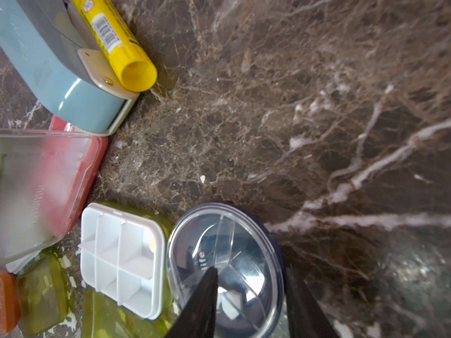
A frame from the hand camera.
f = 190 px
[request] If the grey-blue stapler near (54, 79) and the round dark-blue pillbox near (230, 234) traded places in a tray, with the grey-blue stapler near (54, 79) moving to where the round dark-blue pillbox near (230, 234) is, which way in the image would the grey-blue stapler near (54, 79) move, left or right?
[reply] right
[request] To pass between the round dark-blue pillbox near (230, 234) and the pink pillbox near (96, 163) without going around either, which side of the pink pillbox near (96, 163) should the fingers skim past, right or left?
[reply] right
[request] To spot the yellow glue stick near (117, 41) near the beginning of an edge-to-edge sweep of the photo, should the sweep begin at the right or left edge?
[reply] left
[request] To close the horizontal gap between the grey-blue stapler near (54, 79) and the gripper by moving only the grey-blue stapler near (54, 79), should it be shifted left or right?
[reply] right
